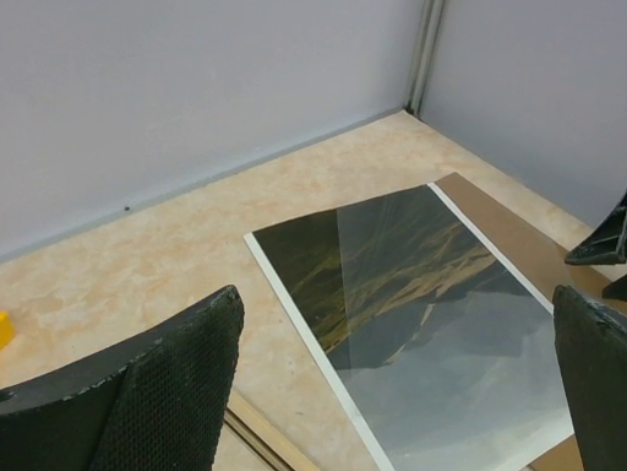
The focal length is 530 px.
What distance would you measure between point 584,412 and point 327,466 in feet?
1.289

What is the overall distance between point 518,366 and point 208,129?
1.636ft

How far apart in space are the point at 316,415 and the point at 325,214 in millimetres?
292

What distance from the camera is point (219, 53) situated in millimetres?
687

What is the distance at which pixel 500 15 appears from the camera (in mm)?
796

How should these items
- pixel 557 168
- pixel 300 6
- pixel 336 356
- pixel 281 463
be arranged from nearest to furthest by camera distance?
pixel 281 463 → pixel 336 356 → pixel 300 6 → pixel 557 168

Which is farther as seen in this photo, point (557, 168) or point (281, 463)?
point (557, 168)

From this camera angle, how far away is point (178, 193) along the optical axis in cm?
74.3

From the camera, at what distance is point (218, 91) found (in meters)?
0.717

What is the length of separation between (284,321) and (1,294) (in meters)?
0.286

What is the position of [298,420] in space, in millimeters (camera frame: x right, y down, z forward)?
(-13, 171, 501)

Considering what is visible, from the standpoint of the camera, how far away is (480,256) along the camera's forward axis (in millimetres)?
677

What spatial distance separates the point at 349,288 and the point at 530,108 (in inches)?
18.05

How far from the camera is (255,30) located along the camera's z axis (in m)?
0.699

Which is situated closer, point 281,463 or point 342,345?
point 281,463

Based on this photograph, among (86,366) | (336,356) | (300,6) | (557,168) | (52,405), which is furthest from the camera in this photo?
(557,168)

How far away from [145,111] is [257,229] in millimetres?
194

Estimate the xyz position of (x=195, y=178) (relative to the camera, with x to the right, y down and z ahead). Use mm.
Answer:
(-160, -79, 766)

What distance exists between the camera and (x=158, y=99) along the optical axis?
670mm

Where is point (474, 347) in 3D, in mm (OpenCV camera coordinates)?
(178, 124, 567)

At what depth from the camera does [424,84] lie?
96.9 centimetres

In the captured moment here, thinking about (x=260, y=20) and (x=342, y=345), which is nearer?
(x=342, y=345)

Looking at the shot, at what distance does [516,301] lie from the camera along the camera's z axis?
621 millimetres
